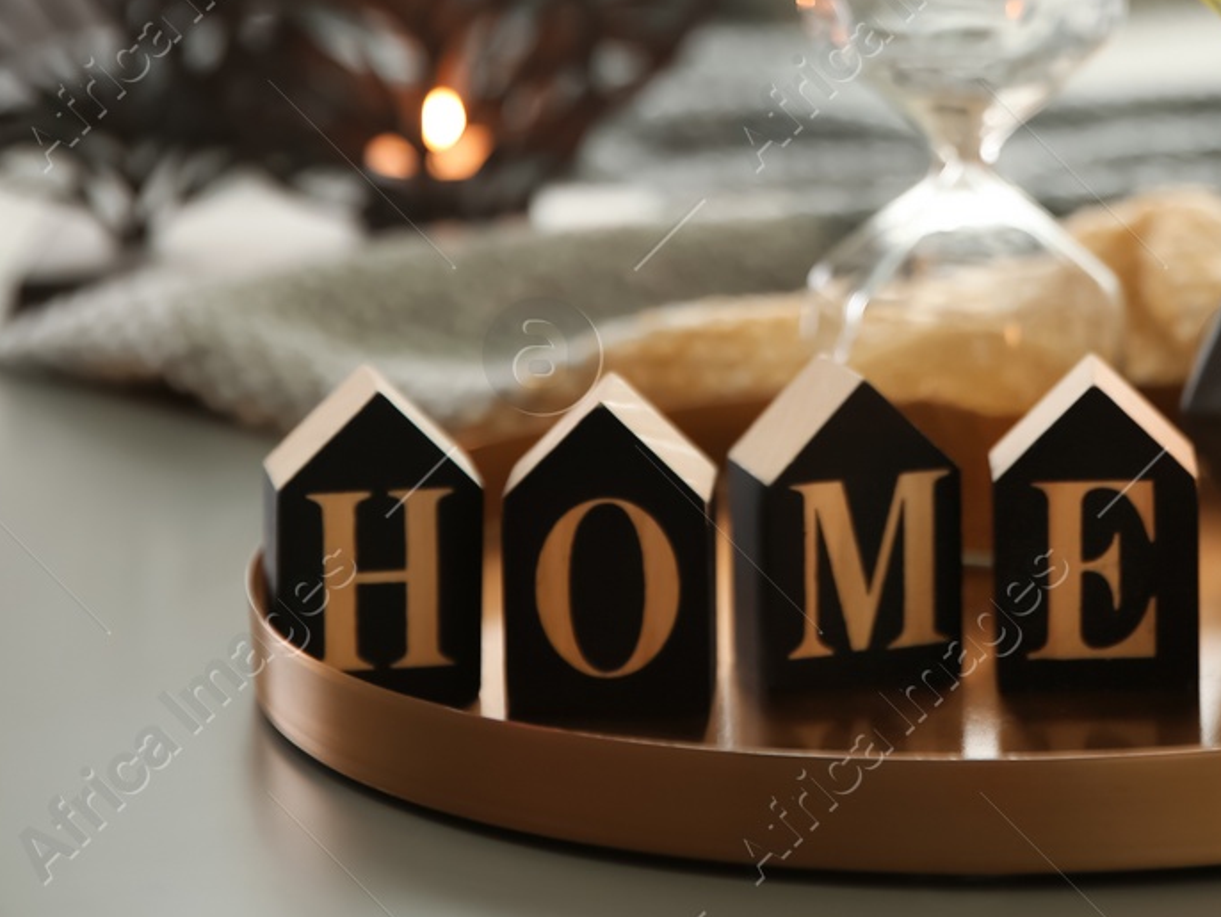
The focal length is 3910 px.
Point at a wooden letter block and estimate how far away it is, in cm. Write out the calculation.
Location: (609, 570)
Endpoints: (609, 723), (613, 376)
Span in the image = sqrt((613 - 609)^2 + (723 - 376)^2) = 347 px
True span: about 6.7 cm
Distance from the camera = focal length * true span / span in the image = 3910 * 6.7 / 347 = 75.5 cm
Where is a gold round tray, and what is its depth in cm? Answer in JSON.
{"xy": [1079, 750], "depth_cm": 74.3}
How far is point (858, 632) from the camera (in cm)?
76.8
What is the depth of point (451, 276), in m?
1.092
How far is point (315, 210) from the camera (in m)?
1.236
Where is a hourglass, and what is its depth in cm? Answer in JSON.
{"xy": [969, 61], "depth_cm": 87.9}
